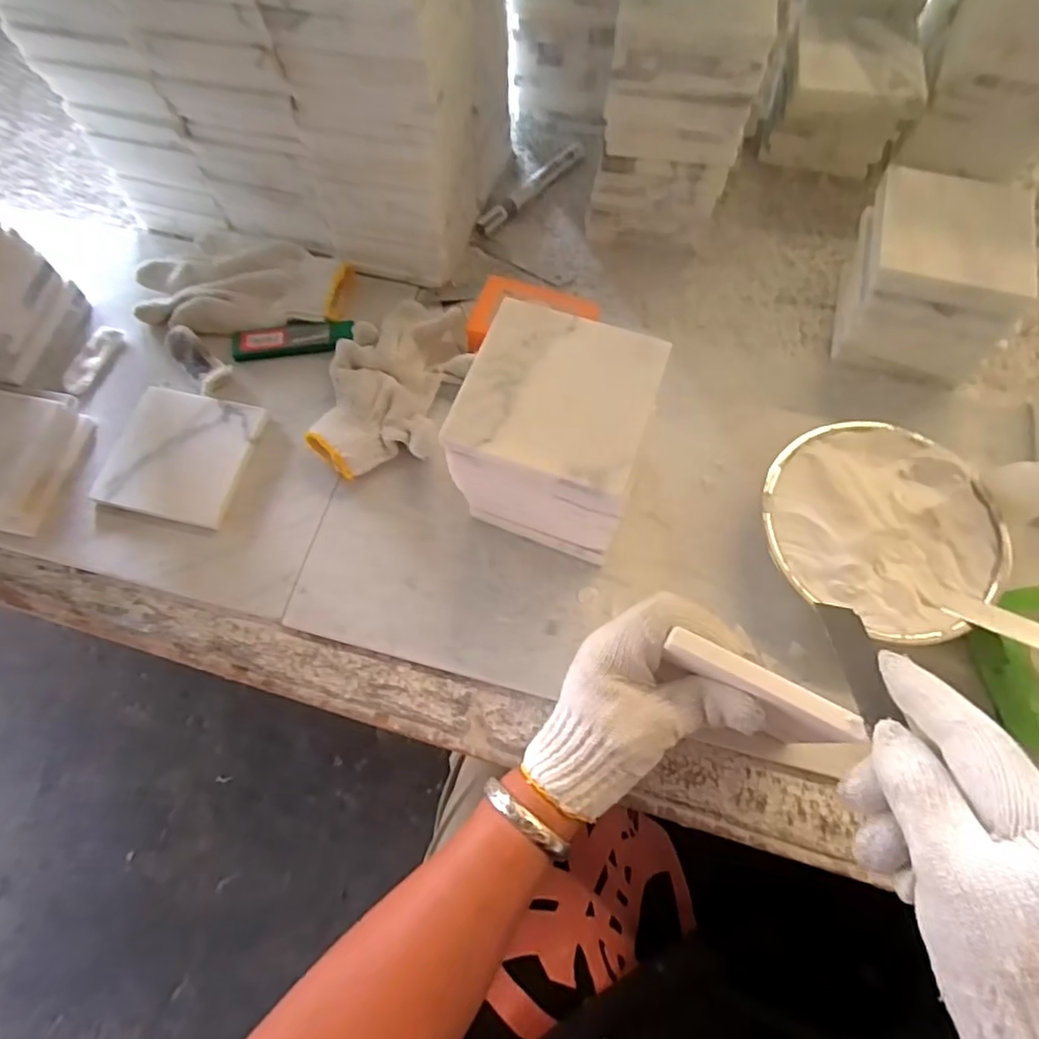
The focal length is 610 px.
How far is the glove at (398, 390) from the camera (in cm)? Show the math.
Edges: (420, 303), (347, 479)
Actual span: about 14.8 cm
Apparent span = sqrt((420 - 347)^2 + (479 - 303)^2) = 191 px
Distance from the camera = focal length * actual span / apparent span = 610 * 14.8 / 191 = 47.3 cm
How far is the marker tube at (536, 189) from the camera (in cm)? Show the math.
Edges: (476, 233), (582, 145)
Actual span: about 13.0 cm
Apparent span = sqrt((582 - 476)^2 + (233 - 145)^2) = 138 px
Distance from the camera = focal length * actual span / apparent span = 610 * 13.0 / 138 = 57.5 cm
